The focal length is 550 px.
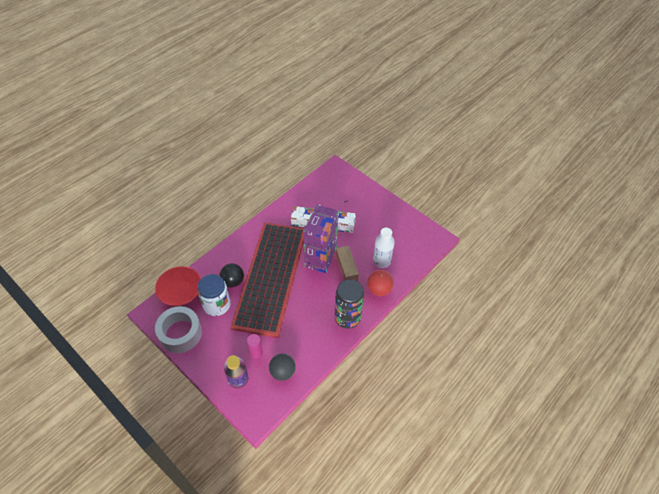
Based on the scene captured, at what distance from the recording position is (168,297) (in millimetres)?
1503

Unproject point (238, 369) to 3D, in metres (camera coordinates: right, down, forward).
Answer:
(-0.214, 0.290, 1.299)

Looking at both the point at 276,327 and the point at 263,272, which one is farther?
the point at 263,272

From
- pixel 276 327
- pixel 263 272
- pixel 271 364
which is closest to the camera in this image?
pixel 271 364

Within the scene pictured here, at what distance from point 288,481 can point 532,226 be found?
4.992ft

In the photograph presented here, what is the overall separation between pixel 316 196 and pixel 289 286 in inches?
13.51

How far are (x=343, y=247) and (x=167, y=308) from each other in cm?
51.0

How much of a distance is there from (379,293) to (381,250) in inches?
4.69

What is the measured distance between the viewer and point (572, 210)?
8.379 feet

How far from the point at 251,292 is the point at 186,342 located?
22.2cm

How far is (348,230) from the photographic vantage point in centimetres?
163.9

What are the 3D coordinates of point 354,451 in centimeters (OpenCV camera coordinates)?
(8.6, 71.1, 191.1)

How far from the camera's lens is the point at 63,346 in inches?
36.27

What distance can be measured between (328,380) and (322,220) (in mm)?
832

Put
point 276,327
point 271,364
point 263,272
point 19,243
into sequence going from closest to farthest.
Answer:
point 271,364
point 276,327
point 263,272
point 19,243

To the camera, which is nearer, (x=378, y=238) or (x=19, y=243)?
(x=378, y=238)

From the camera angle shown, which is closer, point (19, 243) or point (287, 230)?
point (287, 230)

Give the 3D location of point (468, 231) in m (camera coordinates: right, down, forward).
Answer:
(0.625, -0.071, 2.474)

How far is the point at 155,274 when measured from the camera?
2.316 meters

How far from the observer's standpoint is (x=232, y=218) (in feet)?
8.184

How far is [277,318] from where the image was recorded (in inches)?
57.47

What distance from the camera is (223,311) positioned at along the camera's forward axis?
57.84 inches

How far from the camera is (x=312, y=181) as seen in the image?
5.783 feet
